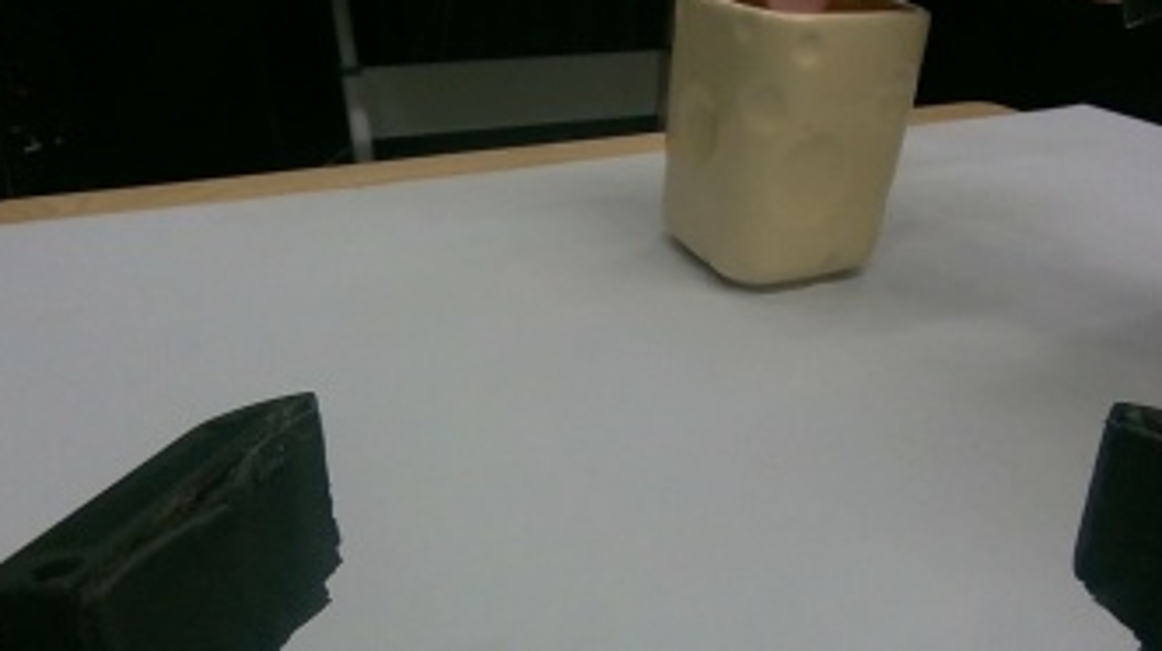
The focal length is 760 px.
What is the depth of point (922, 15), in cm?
28.8
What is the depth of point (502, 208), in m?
0.401
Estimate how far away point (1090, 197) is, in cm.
45.4
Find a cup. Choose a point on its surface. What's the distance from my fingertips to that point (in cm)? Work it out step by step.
Where the fingertips would meet: pixel (698, 450), depth ~ 11.4 cm
Cup: pixel (789, 82), depth ~ 27.8 cm
Ahead = object depth - fingertip depth = 27.8 - 11.4 = 16.4 cm
Right of the fingertips ~ 4.7 cm
Down from the fingertips ~ -12.4 cm
Total distance = sqrt(ahead**2 + right**2 + down**2) = sqrt(16.4**2 + 4.7**2 + (-12.4)**2) = 21.1 cm
